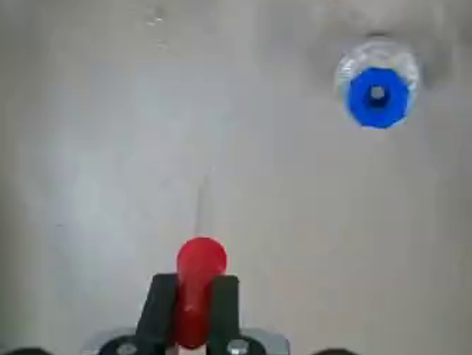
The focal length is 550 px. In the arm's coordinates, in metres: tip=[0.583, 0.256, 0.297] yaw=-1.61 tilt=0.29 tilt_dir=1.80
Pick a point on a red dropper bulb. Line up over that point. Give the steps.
Red dropper bulb: at (197, 273)
Going straight down, the gripper lands at: (321, 111)
Error right in the picture ≈ 0.001 m
Error up in the picture ≈ 0.010 m (as if seen from straight overhead; perspective puts the point's pixel below the landing spot)
Picture right, in the arm's axes = (cos(yaw), sin(yaw)) = (cos(-1.61), sin(-1.61)) = (-0.039, -0.999)
Picture up, in the arm's axes = (-sin(yaw), cos(yaw)) = (0.999, -0.039)
Move = error right × picture right + error up × picture up = 0.001 × (-0.039, -0.999) + 0.010 × (0.999, -0.039) = (0.010, -0.001) m
Target = tip + move = (0.583, 0.256) + (0.010, -0.001) = (0.593, 0.255) m
Length of the move = √(0.010² + (-0.001)²) = 0.010 m
Lined up before the move (within 0.02 m)? 0.010 < 0.02, so yes
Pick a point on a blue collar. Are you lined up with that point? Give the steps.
Blue collar: at (378, 92)
Going straight down, the gripper lands at: (321, 111)
Error right in the picture ≈ 0.044 m
Error up in the picture ≈ 0.031 m
Picture right, in the arm's axes = (cos(yaw), sin(yaw)) = (cos(-1.61), sin(-1.61)) = (-0.039, -0.999)
Picture up, in the arm's axes = (-sin(yaw), cos(yaw)) = (0.999, -0.039)
Move = error right × picture right + error up × picture up = 0.044 × (-0.039, -0.999) + 0.031 × (0.999, -0.039) = (0.029, -0.045) m
Target = tip + move = (0.583, 0.256) + (0.029, -0.045) = (0.612, 0.211) m
Length of the move = √(0.029² + (-0.045)²) = 0.054 m
Lined up (within 0.02 m)? 0.054 ≥ 0.02, so no
